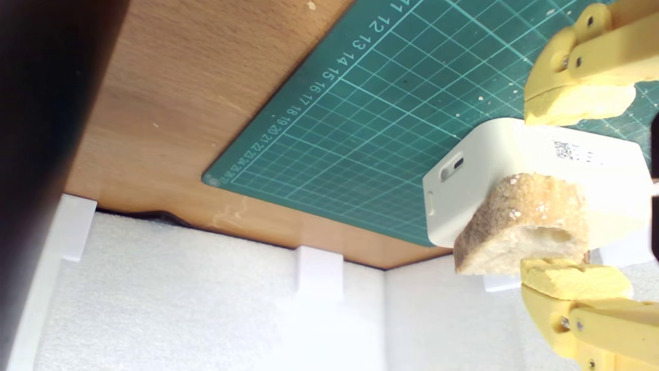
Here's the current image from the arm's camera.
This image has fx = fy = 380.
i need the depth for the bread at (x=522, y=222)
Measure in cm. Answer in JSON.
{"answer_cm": 22.0}
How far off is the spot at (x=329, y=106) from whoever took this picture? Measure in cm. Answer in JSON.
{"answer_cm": 26.9}
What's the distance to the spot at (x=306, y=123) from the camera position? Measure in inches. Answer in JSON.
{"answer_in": 11.3}
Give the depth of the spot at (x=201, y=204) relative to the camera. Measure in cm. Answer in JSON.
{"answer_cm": 43.1}
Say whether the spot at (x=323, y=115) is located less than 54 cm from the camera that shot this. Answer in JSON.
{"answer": true}
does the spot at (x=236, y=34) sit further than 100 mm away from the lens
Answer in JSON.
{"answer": true}
